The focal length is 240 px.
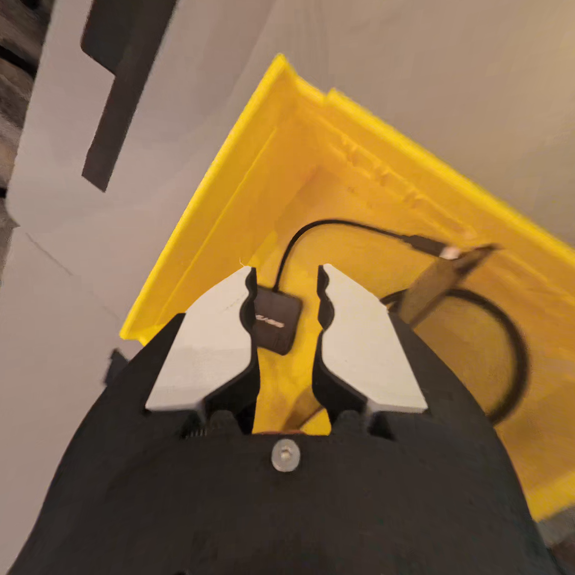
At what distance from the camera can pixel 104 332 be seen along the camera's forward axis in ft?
1.18

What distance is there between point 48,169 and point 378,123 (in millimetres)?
456

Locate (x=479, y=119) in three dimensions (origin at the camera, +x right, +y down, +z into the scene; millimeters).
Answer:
(145, -126, 182)

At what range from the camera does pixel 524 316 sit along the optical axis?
17.7cm

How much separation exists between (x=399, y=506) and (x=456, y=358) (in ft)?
0.67

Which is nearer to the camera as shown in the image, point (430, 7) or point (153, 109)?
point (430, 7)

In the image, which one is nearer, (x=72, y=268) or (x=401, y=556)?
(x=401, y=556)

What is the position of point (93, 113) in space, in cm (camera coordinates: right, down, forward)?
(-24.4, -22.0, 30.4)

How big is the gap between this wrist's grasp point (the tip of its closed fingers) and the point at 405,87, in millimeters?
186

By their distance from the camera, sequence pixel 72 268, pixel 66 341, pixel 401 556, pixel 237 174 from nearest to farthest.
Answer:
pixel 401 556 < pixel 237 174 < pixel 72 268 < pixel 66 341

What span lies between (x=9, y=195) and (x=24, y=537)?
0.75 m

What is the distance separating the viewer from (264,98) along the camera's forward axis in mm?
131

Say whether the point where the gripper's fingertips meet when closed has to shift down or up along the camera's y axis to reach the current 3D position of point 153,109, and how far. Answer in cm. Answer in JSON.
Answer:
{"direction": "up", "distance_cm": 19.3}

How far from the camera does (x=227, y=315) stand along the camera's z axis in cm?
9.1

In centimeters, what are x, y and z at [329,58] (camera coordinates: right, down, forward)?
(3.6, -20.0, 21.1)

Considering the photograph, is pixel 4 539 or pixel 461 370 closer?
pixel 461 370

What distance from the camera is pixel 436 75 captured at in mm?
187

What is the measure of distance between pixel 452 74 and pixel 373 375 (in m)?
0.24

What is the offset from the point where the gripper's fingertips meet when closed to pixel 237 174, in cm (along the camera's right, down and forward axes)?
(-3.3, -6.3, 1.3)

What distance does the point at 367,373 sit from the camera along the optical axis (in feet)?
0.23

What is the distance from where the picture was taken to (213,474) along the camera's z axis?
4.6 centimetres

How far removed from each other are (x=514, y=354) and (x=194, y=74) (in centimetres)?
39.6

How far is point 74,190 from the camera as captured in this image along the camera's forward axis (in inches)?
13.09

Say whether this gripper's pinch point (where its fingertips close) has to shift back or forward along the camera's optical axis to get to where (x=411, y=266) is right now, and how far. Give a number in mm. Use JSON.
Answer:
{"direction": "forward", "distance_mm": 62}

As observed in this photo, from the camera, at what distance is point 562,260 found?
98mm

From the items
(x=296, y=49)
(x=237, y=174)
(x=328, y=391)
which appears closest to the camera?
(x=328, y=391)

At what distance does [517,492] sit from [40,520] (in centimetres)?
9.0
